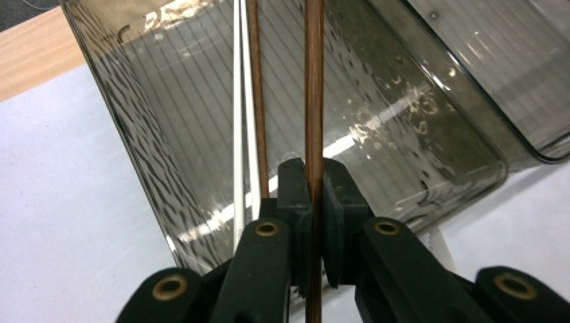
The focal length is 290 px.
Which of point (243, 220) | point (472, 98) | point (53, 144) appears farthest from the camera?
point (53, 144)

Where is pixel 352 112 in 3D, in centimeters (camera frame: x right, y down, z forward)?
(5.2, -3.8, 22.3)

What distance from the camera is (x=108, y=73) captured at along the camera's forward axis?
17.7 cm

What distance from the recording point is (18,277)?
0.674ft

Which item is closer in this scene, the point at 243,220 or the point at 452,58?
the point at 452,58

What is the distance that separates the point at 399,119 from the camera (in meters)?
0.220

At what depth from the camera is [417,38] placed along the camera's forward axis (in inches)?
6.37

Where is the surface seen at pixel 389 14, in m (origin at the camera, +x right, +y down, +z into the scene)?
(0.061, -0.086, 0.169)

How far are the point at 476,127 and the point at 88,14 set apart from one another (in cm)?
26.4

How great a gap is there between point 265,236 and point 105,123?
0.222 meters

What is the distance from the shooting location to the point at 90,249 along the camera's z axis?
208 millimetres

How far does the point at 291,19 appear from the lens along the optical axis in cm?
24.7

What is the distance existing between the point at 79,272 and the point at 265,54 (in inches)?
8.40

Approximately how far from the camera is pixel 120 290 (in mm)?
200

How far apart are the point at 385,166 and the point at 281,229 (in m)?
0.160

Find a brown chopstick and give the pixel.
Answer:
(312, 86)

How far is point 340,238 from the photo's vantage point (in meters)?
0.075

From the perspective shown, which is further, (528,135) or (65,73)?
(65,73)
